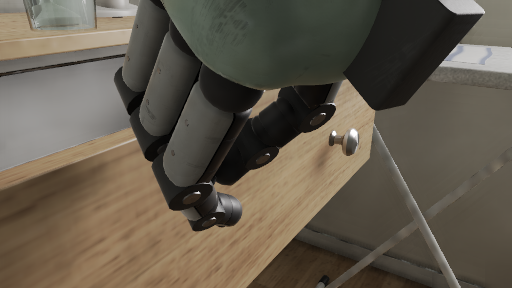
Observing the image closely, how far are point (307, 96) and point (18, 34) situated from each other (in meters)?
0.434

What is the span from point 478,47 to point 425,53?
999mm

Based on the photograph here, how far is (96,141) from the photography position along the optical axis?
22.0 centimetres

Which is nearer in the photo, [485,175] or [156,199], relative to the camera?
[156,199]

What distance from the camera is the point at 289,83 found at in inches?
4.29

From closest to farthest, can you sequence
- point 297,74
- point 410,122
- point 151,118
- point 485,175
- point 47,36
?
point 297,74 < point 151,118 < point 47,36 < point 485,175 < point 410,122

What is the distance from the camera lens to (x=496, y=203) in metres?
1.264

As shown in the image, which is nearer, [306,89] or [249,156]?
[306,89]

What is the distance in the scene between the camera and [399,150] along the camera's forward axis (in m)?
1.380

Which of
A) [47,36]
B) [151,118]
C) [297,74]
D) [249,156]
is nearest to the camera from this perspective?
[297,74]

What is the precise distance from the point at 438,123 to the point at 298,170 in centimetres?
101.3

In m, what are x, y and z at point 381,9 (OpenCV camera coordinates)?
(0.030, -0.032, 0.097)

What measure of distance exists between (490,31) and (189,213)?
1.243 metres

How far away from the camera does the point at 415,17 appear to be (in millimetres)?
90

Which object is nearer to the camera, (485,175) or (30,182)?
(30,182)

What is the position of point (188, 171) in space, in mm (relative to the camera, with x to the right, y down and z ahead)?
(-22, 9, 133)

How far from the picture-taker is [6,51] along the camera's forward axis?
0.429m

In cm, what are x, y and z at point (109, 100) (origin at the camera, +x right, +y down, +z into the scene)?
(-24.4, -7.3, 67.1)

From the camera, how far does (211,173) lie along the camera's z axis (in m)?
0.137

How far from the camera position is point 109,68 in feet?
2.160

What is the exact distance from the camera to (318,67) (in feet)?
0.348

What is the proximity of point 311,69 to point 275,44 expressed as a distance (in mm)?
14

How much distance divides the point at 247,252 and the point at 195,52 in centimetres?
29.0
